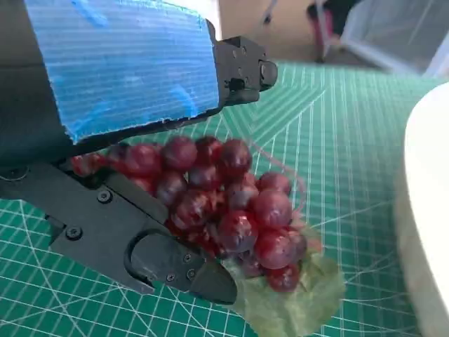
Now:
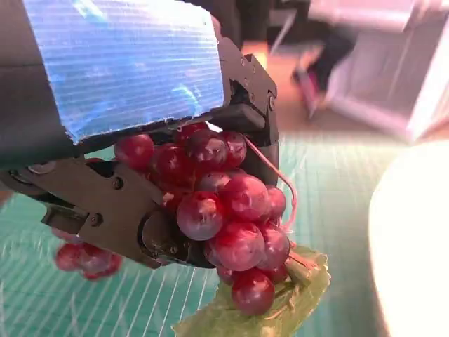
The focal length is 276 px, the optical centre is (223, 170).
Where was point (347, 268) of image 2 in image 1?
[360, 200]
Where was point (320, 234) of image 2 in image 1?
[336, 167]
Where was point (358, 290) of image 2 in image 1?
[369, 220]
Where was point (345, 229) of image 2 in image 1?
[361, 164]
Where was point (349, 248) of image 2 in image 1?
[363, 181]
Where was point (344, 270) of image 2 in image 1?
[358, 201]
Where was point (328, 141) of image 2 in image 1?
[350, 76]
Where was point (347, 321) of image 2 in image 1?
[357, 246]
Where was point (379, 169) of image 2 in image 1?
[401, 108]
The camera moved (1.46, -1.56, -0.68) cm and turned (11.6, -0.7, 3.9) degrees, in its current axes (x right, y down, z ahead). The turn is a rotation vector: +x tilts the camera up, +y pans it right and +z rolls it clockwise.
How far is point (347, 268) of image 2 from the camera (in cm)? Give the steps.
Same point in image 1: (360, 200)
Lens distortion: small
With the camera's turn undone = (360, 200) rotated by (-11.6, 0.7, -3.9) degrees = (374, 249)
Disparity in x = 374 − 347 = 27 px
Pixels from centre = 374 − 223 = 151 px
Depth = (focal length × move right − pixels from centre × move ahead) ÷ disparity = (276 × 1.46 − 151 × (-0.68)) ÷ 27 = (402.96 − (-102.68)) ÷ 27 = 505.64 ÷ 27 = 18.7 cm
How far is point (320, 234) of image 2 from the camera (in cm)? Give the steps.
Same point in image 1: (336, 167)
Lens distortion: small
With the camera's turn undone = (336, 167) rotated by (-11.6, 0.7, -3.9) degrees = (343, 216)
Disparity in x = 343 − 320 = 23 px
Pixels from centre = 343 − 223 = 120 px
Depth = (focal length × move right − pixels from centre × move ahead) ÷ disparity = (276 × 1.46 − 120 × (-0.68)) ÷ 23 = (402.96 − (-81.6)) ÷ 23 = 484.56 ÷ 23 = 21.1 cm
